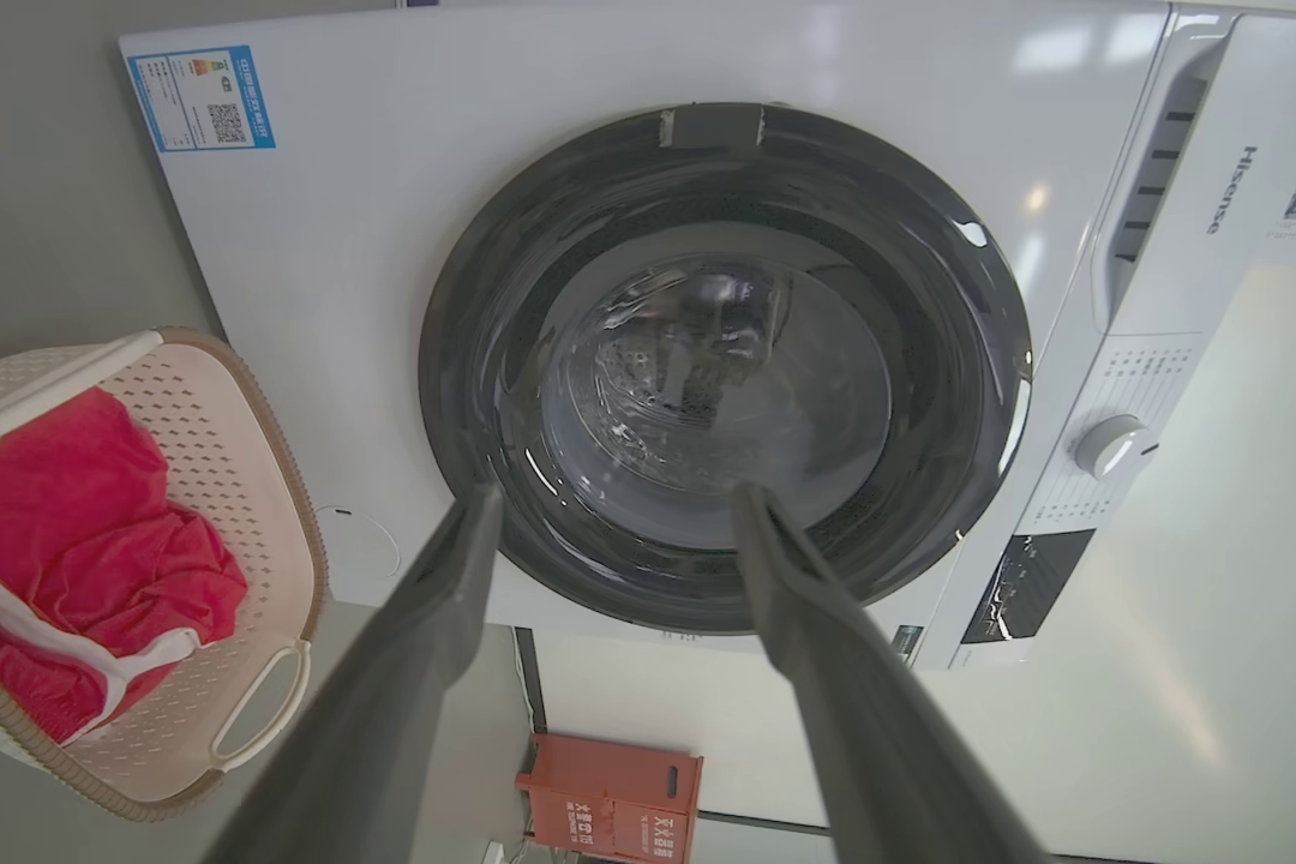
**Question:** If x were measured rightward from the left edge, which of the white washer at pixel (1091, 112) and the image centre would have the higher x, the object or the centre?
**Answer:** The object.

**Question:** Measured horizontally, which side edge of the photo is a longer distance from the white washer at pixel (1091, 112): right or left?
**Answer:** Left.

